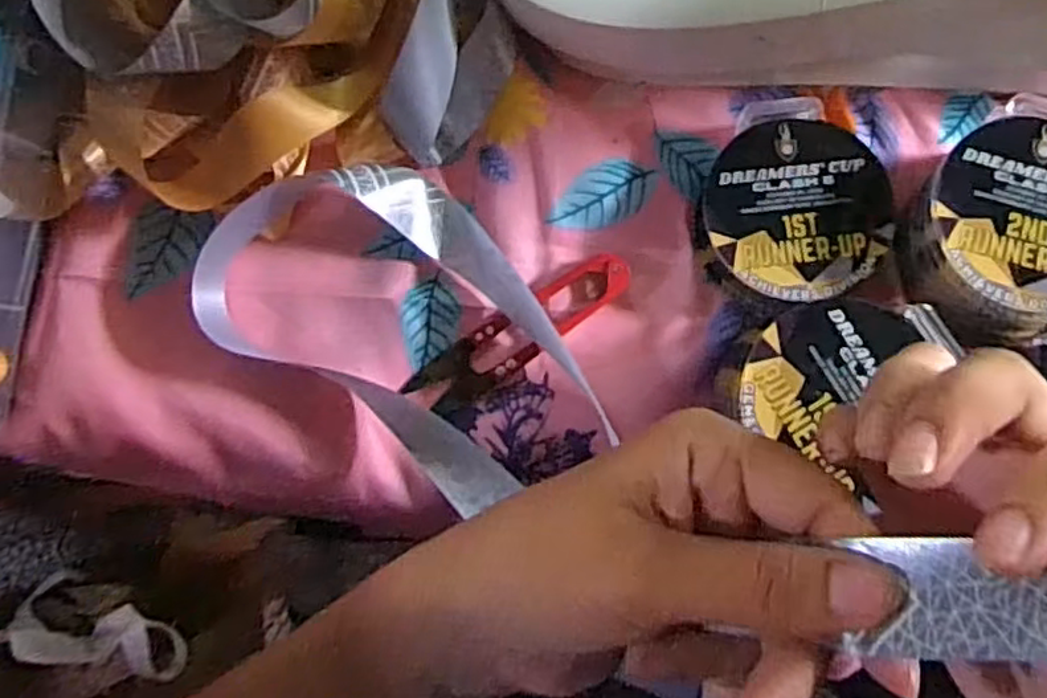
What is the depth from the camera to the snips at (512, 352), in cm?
33.4
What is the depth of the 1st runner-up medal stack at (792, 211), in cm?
33.6
